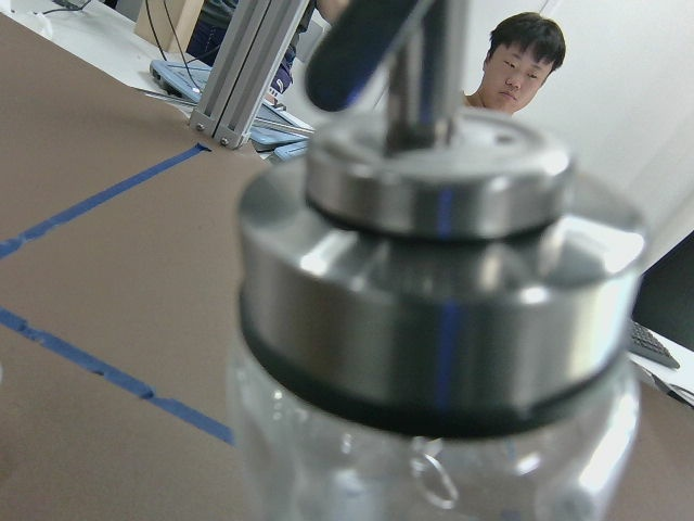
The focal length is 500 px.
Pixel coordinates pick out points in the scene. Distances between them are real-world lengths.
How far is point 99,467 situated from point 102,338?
8.5 centimetres

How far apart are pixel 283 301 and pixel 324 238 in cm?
4.3

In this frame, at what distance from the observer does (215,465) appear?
26.4 cm

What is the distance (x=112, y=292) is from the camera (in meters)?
0.33

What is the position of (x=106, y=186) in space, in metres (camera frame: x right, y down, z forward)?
(-0.205, -0.062, 0.425)

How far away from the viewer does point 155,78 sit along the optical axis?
0.98m

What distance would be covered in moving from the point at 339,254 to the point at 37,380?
16.7cm

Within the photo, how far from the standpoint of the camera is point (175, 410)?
27.9cm

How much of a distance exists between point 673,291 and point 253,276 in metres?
0.70

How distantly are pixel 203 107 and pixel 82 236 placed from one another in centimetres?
28.0

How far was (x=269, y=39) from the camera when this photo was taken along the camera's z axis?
1.791ft

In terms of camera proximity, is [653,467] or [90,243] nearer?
[90,243]

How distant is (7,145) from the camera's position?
1.313 feet

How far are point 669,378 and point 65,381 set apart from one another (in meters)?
1.15

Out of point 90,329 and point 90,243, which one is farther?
point 90,243

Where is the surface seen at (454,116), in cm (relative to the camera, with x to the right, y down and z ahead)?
(6.6, -8.8, 31.0)

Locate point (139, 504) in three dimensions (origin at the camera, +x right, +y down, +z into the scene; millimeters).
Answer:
(-96, 112, 229)

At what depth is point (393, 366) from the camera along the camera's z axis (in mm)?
250

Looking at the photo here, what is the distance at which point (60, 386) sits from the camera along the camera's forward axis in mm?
257

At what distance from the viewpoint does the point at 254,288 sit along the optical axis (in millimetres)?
288

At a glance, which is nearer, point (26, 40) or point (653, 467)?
point (653, 467)

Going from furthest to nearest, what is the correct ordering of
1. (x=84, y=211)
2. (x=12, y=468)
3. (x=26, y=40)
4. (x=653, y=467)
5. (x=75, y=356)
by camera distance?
(x=26, y=40) > (x=653, y=467) > (x=84, y=211) > (x=75, y=356) > (x=12, y=468)

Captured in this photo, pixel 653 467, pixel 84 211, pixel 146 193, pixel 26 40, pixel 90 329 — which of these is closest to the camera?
pixel 90 329
